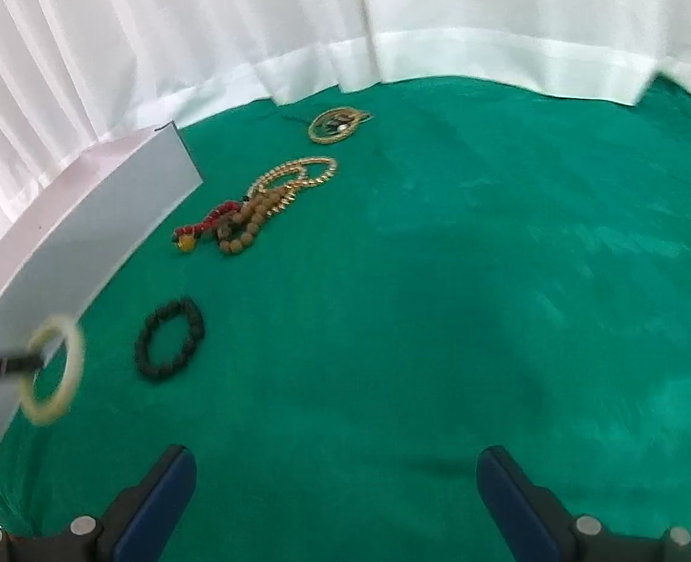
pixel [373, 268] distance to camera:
0.268 m.
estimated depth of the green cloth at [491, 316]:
0.215 m.
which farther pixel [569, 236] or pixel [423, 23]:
Pixel [423, 23].
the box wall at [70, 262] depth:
0.319 m.
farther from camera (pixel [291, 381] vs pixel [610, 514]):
Pixel [291, 381].
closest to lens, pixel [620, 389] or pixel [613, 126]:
Pixel [620, 389].
